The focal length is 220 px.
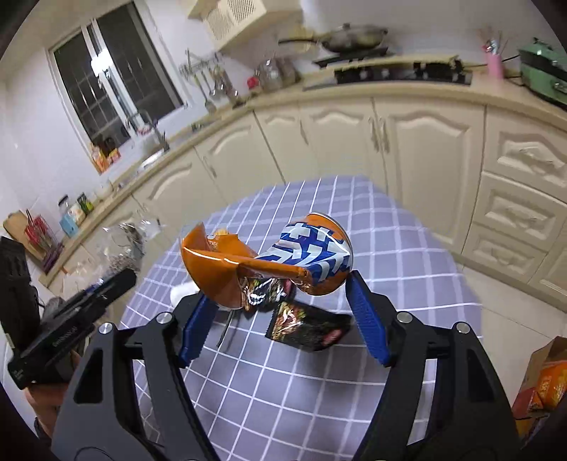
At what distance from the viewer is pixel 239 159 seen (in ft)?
4.198

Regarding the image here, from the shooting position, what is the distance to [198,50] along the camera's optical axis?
1296mm

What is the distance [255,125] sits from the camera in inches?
50.06

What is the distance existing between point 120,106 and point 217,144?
0.998 m

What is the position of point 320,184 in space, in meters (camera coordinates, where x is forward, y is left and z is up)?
(0.407, -0.066, 0.066)

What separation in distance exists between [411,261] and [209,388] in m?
0.278

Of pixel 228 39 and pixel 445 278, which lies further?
pixel 228 39

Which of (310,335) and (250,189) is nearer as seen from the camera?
(310,335)

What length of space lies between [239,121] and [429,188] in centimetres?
107.5

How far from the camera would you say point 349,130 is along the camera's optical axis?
2.713 ft

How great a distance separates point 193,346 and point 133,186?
117.0cm

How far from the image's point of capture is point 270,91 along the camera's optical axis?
140.5 cm

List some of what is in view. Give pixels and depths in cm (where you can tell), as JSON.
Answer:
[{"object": "orange carton", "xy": [542, 387]}, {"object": "black snack wrapper", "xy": [308, 328], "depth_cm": 19.7}]

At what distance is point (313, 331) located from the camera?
192 mm

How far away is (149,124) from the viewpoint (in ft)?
3.933

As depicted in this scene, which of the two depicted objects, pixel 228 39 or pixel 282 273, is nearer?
pixel 282 273

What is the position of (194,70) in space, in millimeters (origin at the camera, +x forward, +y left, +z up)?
(1361, 735, 1208)

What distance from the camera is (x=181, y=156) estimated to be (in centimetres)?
105.9
